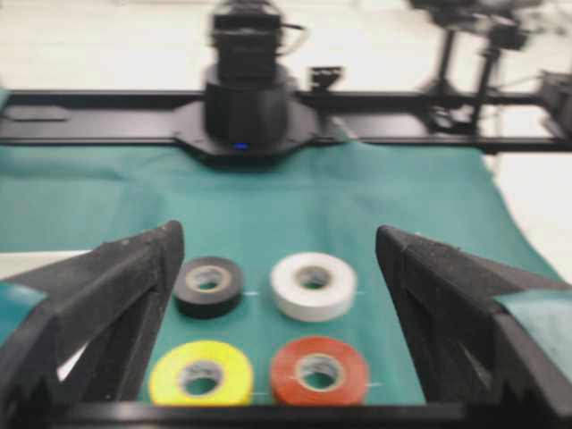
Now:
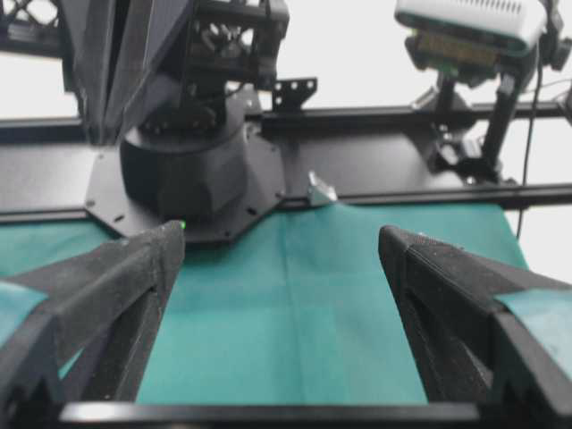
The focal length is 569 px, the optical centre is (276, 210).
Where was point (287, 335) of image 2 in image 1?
[317, 208]
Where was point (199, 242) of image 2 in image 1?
[255, 155]
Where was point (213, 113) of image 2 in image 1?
[267, 69]
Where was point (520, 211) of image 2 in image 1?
[495, 156]
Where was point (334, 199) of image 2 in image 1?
[354, 138]
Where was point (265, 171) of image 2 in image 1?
[303, 120]
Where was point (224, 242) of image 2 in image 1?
[272, 158]
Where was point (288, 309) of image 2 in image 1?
[318, 196]
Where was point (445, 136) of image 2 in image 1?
[439, 112]
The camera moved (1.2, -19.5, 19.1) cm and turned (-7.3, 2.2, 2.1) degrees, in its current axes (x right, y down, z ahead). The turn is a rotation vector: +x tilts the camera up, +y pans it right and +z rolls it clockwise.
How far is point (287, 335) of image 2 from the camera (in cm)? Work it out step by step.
In image 1: (317, 208)
Lens distortion: small
With the camera's turn undone = (317, 208) rotated by (7.3, -2.2, -2.1) degrees = (294, 134)
Disparity in y = 134 − 335 = -201 px
Pixels from centre = 134 − 210 = -76 px
Depth = (focal length × move down − pixels from centre × move ahead) ÷ disparity = (569 × (-19.5) − (-76) × 19.1) ÷ (-201) = (-11095.5 − (-1451.6)) ÷ (-201) = -9643.9 ÷ (-201) = 48.0 cm
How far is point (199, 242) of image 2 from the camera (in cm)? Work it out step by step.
In image 1: (255, 155)
Lens distortion: small
With the camera's turn undone = (255, 155) rotated by (7.3, -2.2, -2.1) degrees = (229, 82)
Disparity in y = 82 − 242 = -160 px
Pixels from centre = 82 − 210 = -128 px
Depth = (focal length × move down − pixels from centre × move ahead) ÷ disparity = (569 × (-19.5) − (-128) × 19.1) ÷ (-160) = (-11095.5 − (-2444.8)) ÷ (-160) = -8650.7 ÷ (-160) = 54.1 cm
